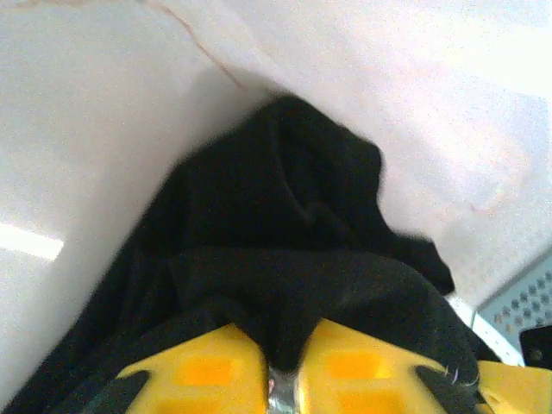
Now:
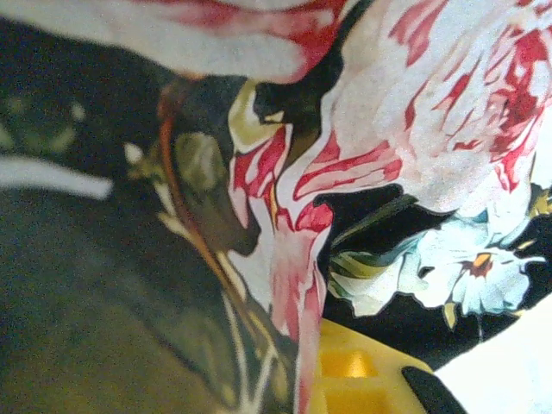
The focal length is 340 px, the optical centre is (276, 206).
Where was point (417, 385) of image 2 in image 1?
on the gripper
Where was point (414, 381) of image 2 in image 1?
on the gripper
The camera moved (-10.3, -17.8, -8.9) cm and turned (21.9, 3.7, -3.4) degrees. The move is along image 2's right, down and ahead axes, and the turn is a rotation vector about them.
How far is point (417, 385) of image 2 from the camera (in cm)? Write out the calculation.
Same point in image 1: it moves with the camera, so can't triangulate
Depth by eye ~ 5.7 cm
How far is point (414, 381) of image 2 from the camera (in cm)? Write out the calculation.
Same point in image 1: it moves with the camera, so can't triangulate
Depth by eye ~ 5.8 cm
